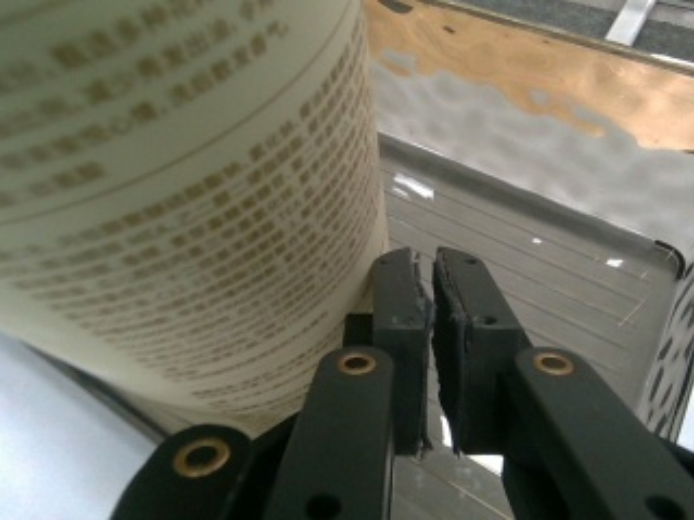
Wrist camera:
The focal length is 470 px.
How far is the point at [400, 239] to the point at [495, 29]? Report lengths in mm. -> approx. 86 millimeters
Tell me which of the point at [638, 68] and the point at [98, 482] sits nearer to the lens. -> the point at [638, 68]
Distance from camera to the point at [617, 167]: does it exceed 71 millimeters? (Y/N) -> Y
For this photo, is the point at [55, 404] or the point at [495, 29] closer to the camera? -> the point at [495, 29]
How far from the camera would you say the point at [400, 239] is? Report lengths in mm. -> approx. 197 millimeters
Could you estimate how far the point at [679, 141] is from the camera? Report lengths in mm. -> approx. 144 millimeters
